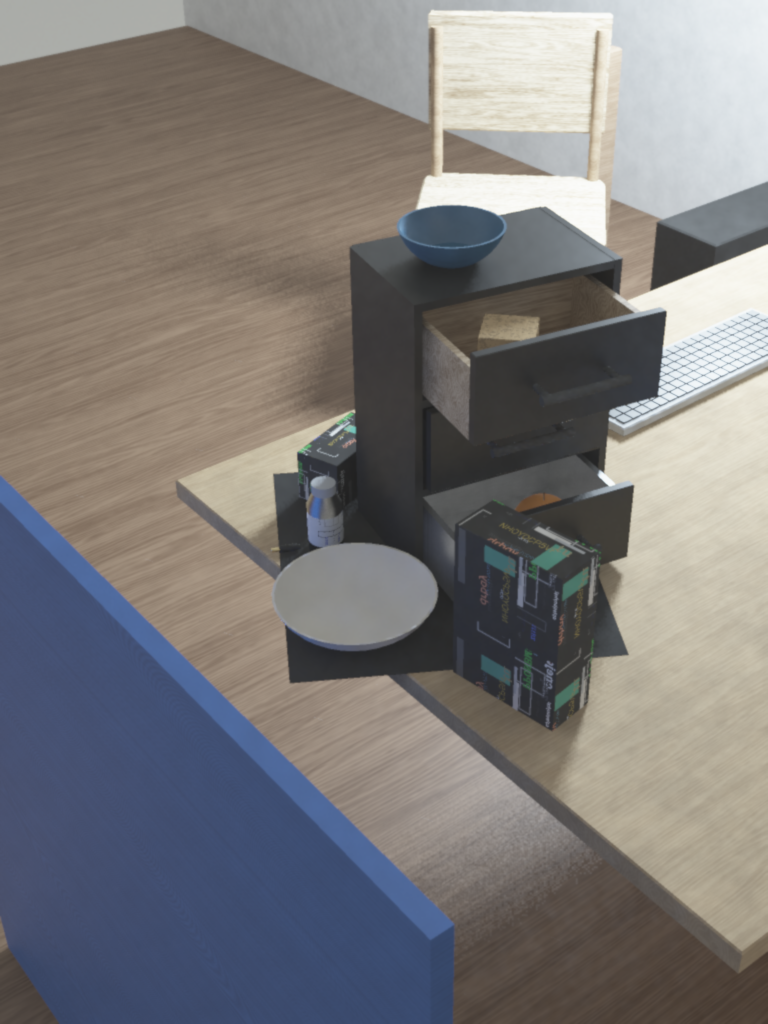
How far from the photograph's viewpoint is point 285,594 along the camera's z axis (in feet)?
5.469

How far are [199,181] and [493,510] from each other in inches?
136.69

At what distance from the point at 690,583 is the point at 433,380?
42.1 cm

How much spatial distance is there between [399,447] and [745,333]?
802mm

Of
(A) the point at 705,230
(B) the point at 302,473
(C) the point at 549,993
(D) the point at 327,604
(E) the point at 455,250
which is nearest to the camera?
(E) the point at 455,250

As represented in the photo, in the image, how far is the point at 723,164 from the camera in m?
4.109

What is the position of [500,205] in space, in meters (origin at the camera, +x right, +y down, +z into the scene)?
(0.273, -0.718, 3.311)

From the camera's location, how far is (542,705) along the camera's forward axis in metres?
1.498

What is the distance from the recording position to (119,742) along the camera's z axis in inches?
50.92

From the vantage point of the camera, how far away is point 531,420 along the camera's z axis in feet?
4.991

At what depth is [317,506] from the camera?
173.4 centimetres

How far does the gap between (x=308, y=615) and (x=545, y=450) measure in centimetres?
34.4

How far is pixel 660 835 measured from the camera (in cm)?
138.4

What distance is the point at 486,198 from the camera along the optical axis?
3348mm

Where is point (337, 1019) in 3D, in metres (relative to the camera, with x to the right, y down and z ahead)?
(-0.036, 0.392, 1.093)

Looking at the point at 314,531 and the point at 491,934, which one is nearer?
the point at 314,531

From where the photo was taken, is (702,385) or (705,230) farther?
(705,230)
